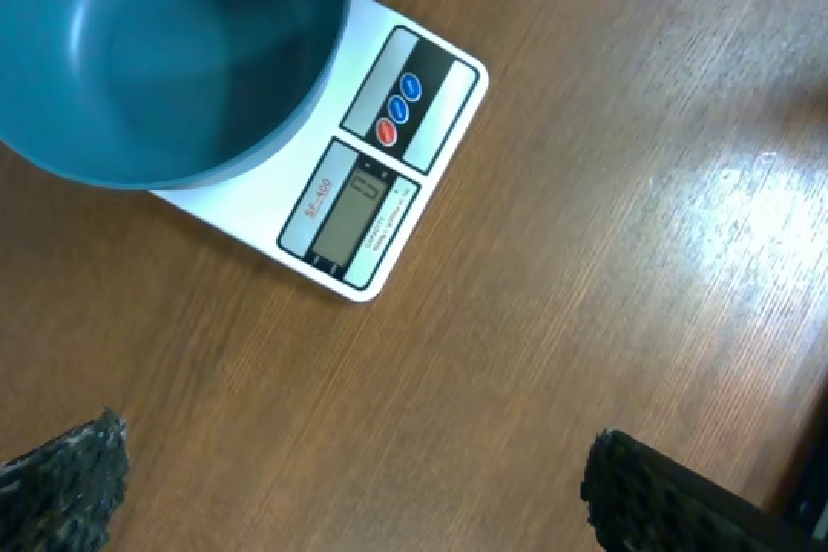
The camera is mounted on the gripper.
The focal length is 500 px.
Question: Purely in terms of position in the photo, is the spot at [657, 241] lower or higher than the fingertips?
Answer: The spot at [657, 241] is higher in the photo.

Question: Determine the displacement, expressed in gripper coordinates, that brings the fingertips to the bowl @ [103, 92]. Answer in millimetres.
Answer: It's 135 mm to the left, 45 mm up and 201 mm forward.

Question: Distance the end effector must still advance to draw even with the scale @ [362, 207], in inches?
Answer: Still 7.6 in.

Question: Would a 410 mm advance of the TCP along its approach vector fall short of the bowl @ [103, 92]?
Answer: No

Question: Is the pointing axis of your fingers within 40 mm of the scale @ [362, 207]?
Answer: Yes

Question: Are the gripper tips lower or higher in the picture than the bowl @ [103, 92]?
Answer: The gripper tips are lower in the picture.

